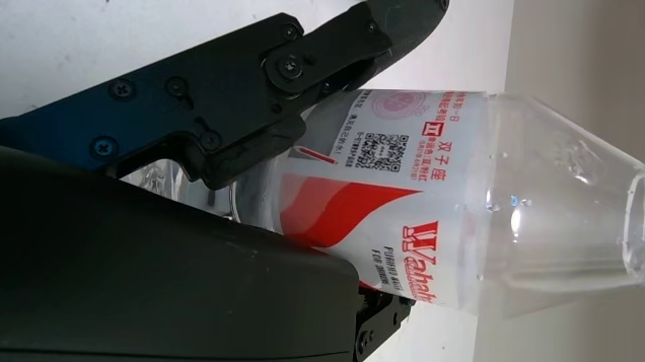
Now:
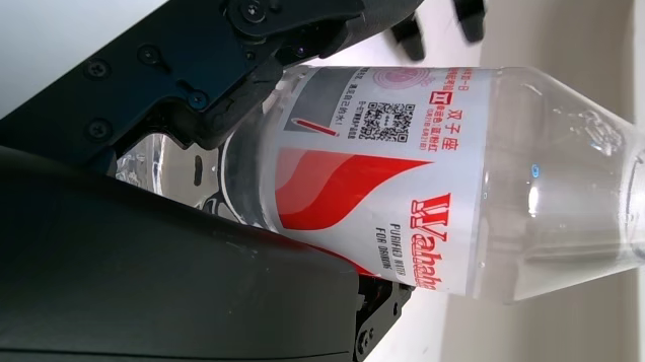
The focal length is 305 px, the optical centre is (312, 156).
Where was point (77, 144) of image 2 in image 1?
on the gripper
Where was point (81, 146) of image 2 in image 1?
on the gripper
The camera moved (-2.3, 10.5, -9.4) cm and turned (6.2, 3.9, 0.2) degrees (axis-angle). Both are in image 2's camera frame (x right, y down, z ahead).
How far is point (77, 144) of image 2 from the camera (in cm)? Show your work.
Same point in image 1: it moves with the camera, so can't triangulate
Depth by eye: about 5.8 cm
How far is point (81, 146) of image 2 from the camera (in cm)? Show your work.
Same point in image 1: it moves with the camera, so can't triangulate
Depth by eye: about 5.8 cm
